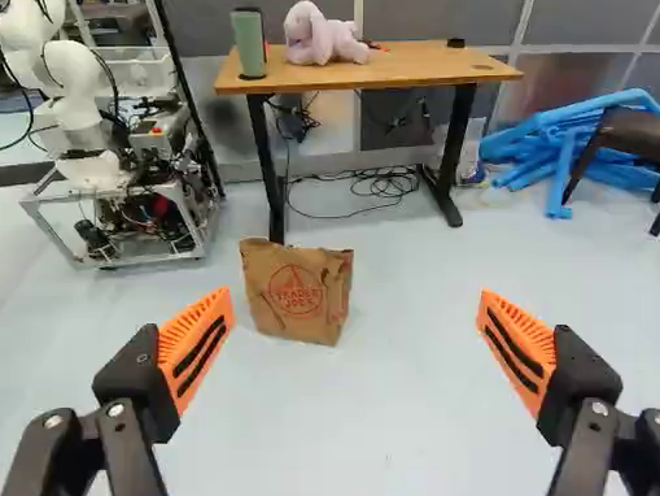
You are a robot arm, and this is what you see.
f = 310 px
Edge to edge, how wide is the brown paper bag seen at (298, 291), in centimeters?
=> Close to 34.0 cm.
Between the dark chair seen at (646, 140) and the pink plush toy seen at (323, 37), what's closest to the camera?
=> The pink plush toy, it seems.
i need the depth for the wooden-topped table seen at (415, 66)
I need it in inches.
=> I'd say 44.8 in.
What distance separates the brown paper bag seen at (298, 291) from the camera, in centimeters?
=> Looks like 101.8 cm.
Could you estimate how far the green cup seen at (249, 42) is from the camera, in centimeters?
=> Close to 98.0 cm.
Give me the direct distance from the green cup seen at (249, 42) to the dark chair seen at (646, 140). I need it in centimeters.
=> Estimated: 167.2 cm.
